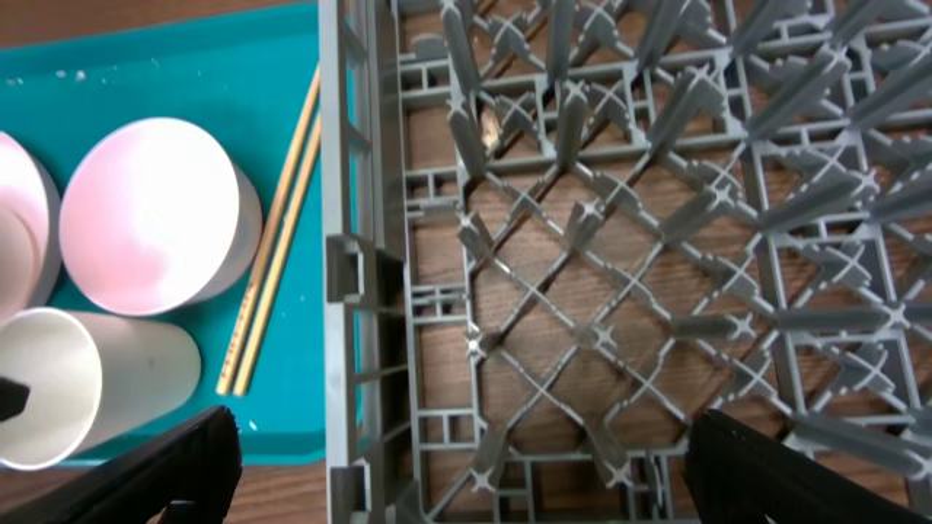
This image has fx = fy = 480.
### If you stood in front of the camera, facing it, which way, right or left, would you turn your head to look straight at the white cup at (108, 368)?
Right.

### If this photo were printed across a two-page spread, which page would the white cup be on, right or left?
Left.

